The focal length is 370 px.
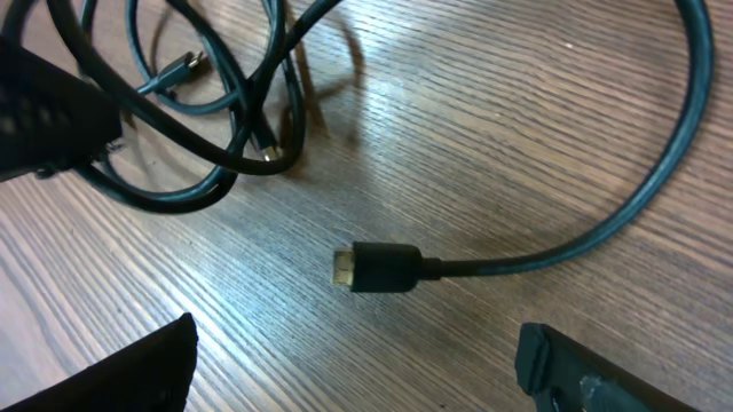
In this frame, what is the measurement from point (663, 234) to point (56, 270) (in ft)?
1.12

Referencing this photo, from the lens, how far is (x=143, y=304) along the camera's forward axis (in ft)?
0.72

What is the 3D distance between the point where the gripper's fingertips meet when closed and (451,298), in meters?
0.06

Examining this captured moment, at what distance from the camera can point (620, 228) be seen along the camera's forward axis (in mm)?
122

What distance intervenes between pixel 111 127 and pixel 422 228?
116 millimetres

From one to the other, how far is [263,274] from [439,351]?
0.09m

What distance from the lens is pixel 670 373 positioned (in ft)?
0.38

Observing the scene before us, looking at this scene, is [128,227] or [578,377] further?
[128,227]

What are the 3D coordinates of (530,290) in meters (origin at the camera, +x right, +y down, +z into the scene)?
(0.061, 0.031, 0.133)

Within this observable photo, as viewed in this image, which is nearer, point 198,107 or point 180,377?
point 180,377

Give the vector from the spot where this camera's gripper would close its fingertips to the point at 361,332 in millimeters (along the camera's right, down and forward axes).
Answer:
(0, 20, 65)

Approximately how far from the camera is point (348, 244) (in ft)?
0.54

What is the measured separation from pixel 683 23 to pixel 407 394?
0.16m

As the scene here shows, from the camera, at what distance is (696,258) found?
114mm

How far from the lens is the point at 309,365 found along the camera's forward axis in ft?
0.56

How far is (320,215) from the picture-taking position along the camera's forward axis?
0.17 meters

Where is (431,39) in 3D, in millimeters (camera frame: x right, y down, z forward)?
(28, -68, 151)

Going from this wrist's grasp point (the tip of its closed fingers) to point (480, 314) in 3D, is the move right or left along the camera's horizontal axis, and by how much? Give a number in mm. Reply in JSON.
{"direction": "right", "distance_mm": 45}

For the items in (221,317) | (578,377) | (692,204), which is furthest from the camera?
(221,317)

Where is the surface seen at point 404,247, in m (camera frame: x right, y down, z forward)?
(0.014, 0.014, 0.121)

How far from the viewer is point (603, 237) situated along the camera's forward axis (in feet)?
0.41

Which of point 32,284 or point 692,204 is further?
point 32,284

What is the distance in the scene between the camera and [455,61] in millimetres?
147

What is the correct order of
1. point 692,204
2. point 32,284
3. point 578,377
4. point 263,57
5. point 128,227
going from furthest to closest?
1. point 32,284
2. point 128,227
3. point 263,57
4. point 692,204
5. point 578,377

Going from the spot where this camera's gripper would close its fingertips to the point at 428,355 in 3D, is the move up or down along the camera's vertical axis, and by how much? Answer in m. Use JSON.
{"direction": "down", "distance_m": 0.025}

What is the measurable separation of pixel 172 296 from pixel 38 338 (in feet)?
0.47

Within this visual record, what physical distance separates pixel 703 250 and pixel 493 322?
6.9 cm
